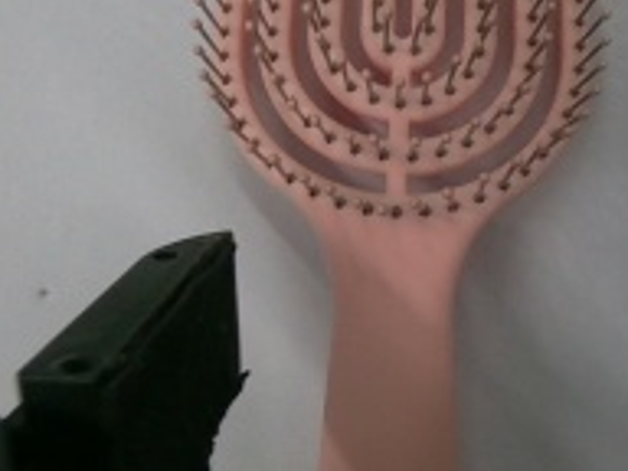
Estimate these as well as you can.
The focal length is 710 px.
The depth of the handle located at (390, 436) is 11.9 cm.
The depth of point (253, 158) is 12.6 cm.
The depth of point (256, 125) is 13.0 cm.
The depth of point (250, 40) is 13.7 cm.
